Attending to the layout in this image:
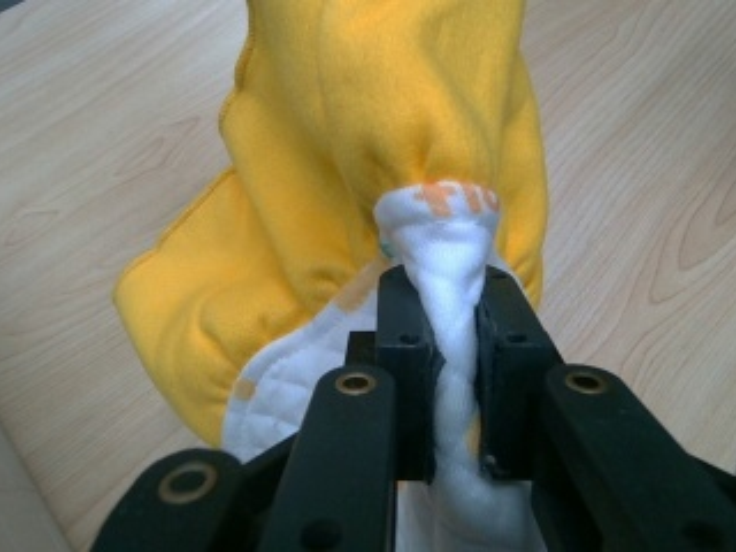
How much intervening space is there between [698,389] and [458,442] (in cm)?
20.8

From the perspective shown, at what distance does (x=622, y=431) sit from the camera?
59mm

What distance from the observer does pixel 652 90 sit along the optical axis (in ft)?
1.030

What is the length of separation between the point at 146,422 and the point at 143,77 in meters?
0.229

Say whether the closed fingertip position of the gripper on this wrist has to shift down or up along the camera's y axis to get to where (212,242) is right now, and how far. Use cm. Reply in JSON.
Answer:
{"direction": "up", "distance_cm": 1.9}

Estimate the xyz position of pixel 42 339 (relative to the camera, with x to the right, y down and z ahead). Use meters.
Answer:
(-0.165, 0.032, 0.260)

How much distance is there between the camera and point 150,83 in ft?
1.101

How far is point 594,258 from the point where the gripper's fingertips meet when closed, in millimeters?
186

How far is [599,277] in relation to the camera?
25.9cm

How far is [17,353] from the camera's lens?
0.258m

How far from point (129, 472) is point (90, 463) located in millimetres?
19

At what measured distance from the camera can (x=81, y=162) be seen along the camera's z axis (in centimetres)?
30.9

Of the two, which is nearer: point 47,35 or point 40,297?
point 40,297

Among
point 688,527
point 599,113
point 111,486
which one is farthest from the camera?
point 599,113

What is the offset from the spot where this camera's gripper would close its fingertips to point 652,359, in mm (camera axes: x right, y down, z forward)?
(125, 34, 125)

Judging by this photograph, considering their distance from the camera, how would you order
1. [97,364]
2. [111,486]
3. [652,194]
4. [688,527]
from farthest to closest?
[652,194], [97,364], [111,486], [688,527]

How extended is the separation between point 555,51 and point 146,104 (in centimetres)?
27.4

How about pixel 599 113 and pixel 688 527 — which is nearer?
pixel 688 527

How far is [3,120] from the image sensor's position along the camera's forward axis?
328 mm

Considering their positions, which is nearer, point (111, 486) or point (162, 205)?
point (111, 486)

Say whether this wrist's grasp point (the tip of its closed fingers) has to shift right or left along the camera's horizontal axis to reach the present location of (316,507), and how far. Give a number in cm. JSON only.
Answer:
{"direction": "left", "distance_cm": 2.0}

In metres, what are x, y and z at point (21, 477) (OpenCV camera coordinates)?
(-0.151, 0.088, 0.224)

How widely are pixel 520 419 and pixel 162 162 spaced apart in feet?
0.942

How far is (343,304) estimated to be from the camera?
12.0 centimetres

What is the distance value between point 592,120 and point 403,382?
287mm

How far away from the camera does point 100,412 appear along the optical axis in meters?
0.242

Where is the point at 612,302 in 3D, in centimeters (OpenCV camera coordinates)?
(12.7, 1.4, 25.2)
